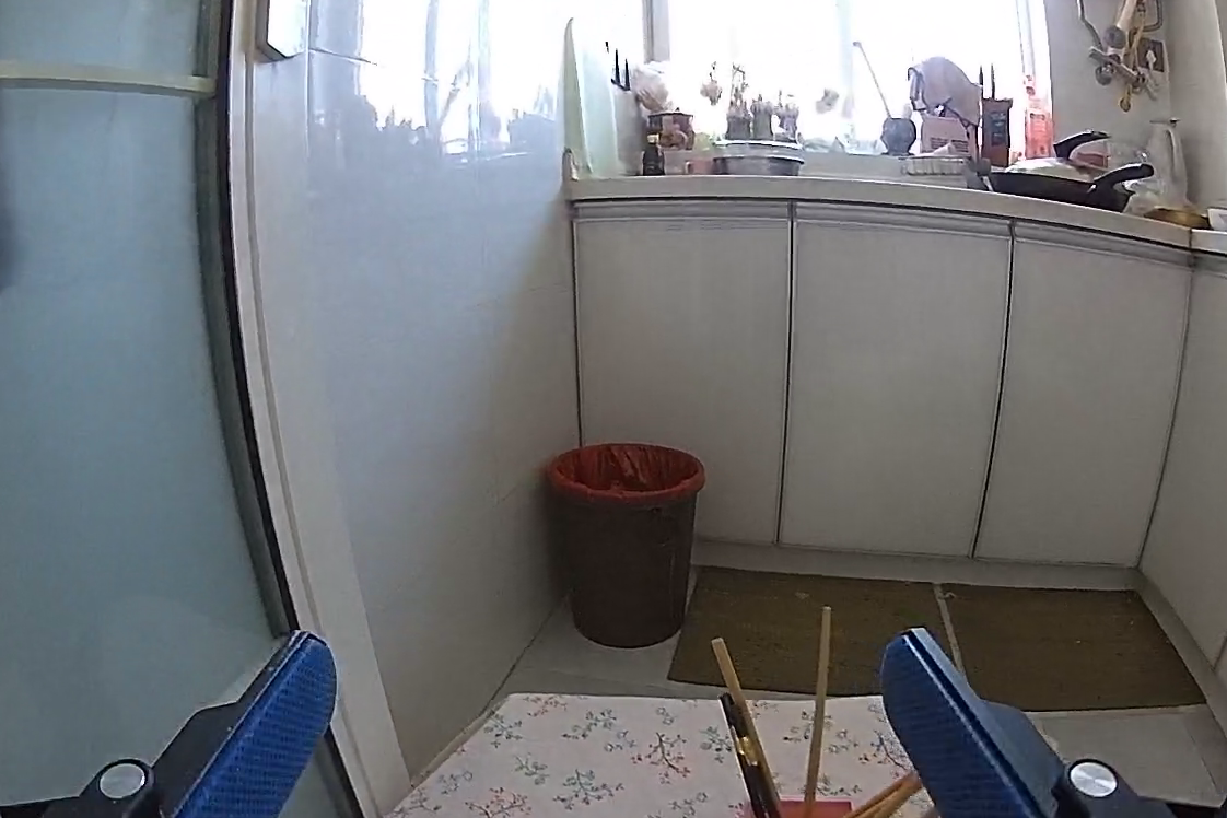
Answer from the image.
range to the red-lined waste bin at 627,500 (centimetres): 101
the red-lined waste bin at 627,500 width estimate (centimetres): 21
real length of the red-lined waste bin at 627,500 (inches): 14
